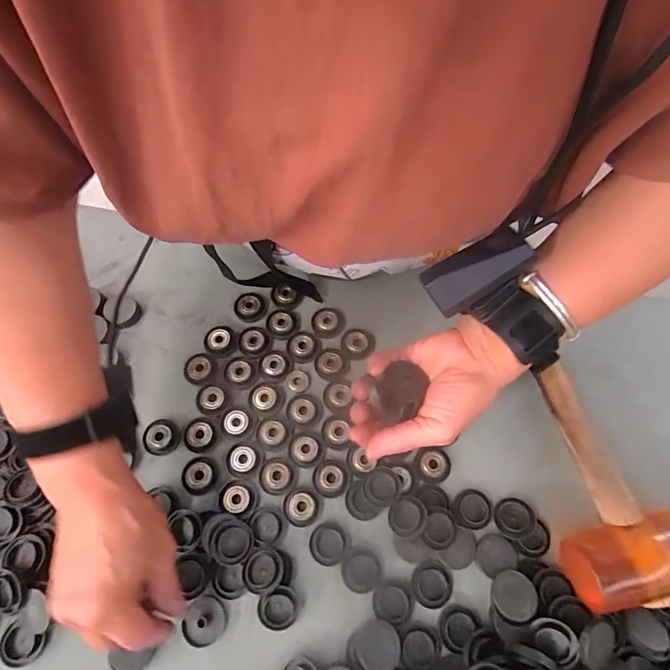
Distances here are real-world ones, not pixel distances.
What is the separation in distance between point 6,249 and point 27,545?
0.844 feet

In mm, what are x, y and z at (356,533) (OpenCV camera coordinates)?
(18, 168, 358)

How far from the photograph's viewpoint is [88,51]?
177mm

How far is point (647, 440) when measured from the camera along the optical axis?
0.403 m

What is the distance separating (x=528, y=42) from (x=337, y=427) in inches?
12.30

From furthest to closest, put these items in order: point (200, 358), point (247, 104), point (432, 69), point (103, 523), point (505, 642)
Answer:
point (200, 358) → point (505, 642) → point (103, 523) → point (247, 104) → point (432, 69)

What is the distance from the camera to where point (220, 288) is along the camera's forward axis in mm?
459

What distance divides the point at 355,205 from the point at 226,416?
0.256 meters

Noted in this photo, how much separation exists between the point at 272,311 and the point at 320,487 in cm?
18.4

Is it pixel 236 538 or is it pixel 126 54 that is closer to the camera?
pixel 126 54

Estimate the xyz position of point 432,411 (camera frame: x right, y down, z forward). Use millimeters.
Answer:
(66, 52, 288)

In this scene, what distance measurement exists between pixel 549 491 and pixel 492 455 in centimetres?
5.7

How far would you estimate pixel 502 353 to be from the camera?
0.940 feet

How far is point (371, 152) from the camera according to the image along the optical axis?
0.640 ft

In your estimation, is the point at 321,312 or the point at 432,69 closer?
the point at 432,69

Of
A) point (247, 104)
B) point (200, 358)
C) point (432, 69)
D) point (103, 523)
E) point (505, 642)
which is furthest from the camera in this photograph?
point (200, 358)

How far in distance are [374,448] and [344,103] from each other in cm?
21.1

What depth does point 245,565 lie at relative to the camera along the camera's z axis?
34.1cm

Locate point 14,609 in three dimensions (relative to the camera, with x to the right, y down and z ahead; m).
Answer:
(-0.245, 0.210, 0.325)

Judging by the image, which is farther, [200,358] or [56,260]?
[200,358]

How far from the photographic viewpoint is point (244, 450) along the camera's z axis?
380 mm

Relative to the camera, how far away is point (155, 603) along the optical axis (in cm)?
27.7

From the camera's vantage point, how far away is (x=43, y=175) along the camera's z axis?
0.735ft
